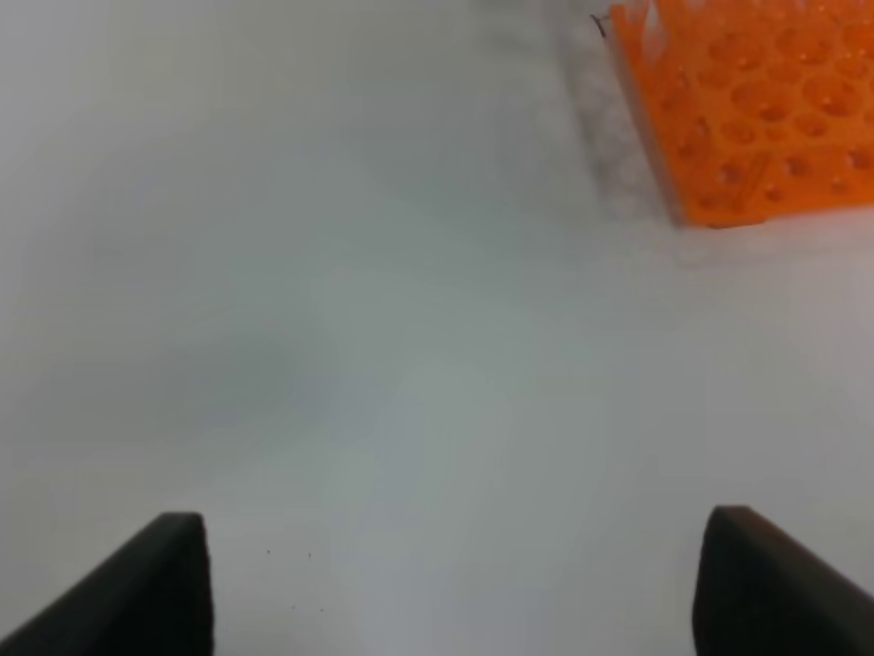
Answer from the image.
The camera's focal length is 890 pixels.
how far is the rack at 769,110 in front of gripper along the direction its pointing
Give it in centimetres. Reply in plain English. Along the tool axis, the rack at 769,110 sits beyond the tool tip by 32.0 centimetres.
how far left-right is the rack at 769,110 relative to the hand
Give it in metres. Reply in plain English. Laterally, the rack at 769,110 lies away from the gripper tips by 0.153 metres to the right.
